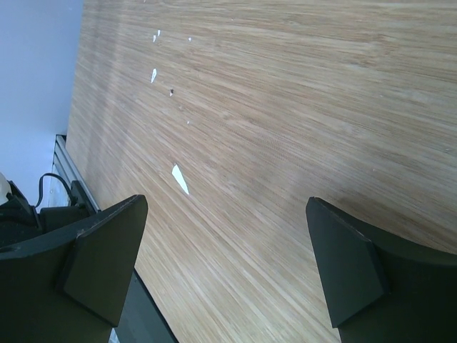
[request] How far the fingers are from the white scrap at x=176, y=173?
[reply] 5 inches
